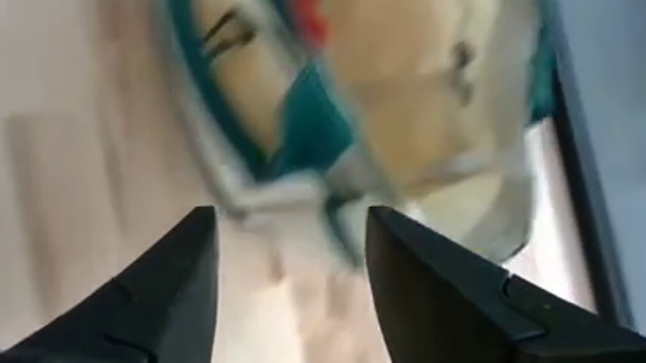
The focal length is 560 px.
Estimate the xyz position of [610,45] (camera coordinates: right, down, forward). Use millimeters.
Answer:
(1070, -514, 2214)

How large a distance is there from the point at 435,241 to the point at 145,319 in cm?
4.8

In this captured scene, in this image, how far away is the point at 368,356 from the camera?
34.9 centimetres

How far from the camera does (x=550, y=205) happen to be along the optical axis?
468mm

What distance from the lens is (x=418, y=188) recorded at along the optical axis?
0.846 feet

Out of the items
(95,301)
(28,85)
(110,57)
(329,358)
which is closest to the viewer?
(95,301)

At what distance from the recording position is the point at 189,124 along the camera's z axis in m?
0.29

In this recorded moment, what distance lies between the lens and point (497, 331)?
6.7 centimetres

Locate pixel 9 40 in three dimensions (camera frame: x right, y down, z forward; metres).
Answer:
(-0.147, -0.066, 0.243)

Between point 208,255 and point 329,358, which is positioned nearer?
point 208,255

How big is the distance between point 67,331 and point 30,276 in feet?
0.69

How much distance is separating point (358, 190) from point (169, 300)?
149 mm

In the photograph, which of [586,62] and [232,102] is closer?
[232,102]

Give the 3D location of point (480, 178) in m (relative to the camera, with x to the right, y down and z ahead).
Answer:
(0.064, -0.002, 0.243)

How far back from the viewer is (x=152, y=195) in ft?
0.91

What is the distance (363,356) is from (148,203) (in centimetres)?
16.1

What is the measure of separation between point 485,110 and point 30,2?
215mm

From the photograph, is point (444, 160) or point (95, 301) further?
point (444, 160)

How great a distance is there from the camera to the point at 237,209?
11.57 inches

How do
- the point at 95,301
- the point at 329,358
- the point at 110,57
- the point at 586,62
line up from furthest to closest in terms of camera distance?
the point at 586,62 > the point at 329,358 > the point at 110,57 > the point at 95,301

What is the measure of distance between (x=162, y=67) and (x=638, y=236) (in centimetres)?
224.6

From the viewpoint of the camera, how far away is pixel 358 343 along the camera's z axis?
1.135ft

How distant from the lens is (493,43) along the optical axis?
0.24m
